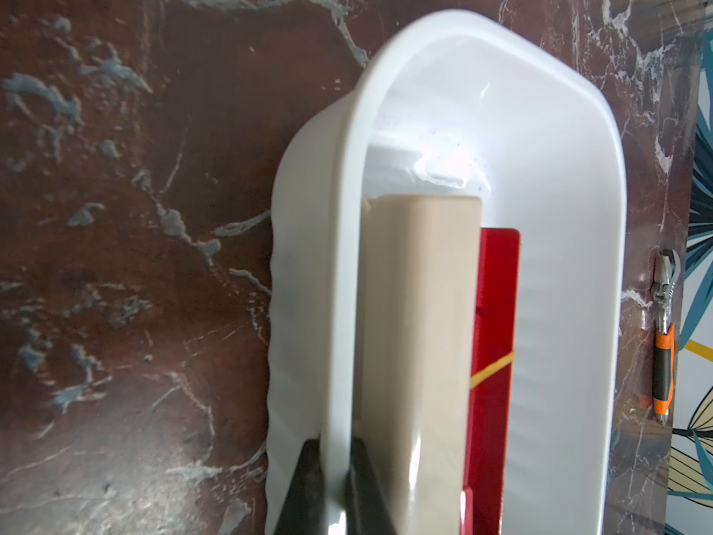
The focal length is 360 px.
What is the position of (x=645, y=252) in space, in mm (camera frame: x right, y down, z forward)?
(309, -16, 413)

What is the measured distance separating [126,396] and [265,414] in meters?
0.05

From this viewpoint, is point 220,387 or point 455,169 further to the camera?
point 455,169

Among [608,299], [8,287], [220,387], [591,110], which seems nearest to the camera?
[8,287]

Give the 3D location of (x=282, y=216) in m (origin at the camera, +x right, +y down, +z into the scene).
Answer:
(-0.026, -0.017, 0.125)

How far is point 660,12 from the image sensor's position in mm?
378

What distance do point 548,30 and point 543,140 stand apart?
0.13 meters

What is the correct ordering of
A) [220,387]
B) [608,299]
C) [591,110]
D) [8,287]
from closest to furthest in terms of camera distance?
[8,287]
[220,387]
[591,110]
[608,299]

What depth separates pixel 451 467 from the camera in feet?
0.32

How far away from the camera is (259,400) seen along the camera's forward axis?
0.14 metres

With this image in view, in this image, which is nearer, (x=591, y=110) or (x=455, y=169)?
(x=591, y=110)

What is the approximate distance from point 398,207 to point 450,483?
6.9 centimetres

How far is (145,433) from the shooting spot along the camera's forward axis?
11.6cm

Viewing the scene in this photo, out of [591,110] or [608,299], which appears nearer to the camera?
[591,110]

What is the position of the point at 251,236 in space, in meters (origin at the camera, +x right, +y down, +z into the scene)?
(-0.039, -0.011, 0.132)

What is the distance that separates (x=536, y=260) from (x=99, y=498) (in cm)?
21.0

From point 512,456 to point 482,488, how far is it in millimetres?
85

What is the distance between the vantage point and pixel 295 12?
0.13m

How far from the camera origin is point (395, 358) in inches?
3.40

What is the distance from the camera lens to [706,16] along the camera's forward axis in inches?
19.52

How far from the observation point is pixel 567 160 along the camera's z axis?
6.95 inches

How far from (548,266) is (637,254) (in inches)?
10.91

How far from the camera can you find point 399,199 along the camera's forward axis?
3.26 inches
